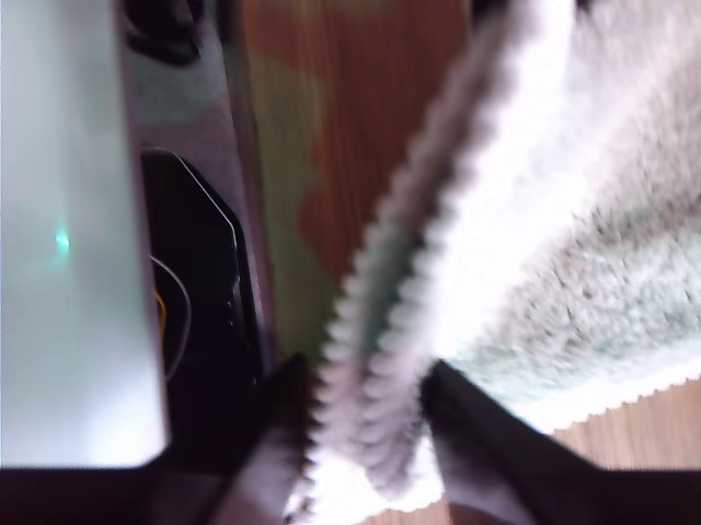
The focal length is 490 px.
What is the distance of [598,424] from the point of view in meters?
0.16

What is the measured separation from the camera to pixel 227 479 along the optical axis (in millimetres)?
74

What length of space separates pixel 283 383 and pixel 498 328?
70mm

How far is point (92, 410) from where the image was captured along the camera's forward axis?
0.412 ft

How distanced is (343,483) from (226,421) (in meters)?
0.05

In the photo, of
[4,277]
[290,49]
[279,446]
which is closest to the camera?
[279,446]

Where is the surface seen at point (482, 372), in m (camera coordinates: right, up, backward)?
(0.036, -0.031, -0.145)

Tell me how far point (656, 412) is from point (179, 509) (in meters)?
0.16

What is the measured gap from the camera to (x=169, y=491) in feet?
0.18

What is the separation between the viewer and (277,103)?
0.491ft

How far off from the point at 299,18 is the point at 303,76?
1.9cm

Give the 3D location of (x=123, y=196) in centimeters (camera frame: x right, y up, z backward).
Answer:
(-6.4, 1.9, -13.5)

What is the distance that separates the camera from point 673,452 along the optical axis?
6.53 inches

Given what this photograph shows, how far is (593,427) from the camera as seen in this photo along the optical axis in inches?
6.29

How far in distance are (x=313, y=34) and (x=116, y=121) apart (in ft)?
0.21

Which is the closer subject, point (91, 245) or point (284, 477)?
point (284, 477)

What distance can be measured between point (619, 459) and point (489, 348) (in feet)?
0.20

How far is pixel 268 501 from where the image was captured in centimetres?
9.5

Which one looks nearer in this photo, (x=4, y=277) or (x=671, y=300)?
(x=4, y=277)

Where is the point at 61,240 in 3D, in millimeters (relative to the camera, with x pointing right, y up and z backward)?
(-76, 7, -128)

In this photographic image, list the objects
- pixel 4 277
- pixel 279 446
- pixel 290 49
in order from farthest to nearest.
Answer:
pixel 290 49, pixel 4 277, pixel 279 446

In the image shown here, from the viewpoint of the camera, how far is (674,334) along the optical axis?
0.16 metres

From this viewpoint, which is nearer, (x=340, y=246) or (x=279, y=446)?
(x=279, y=446)
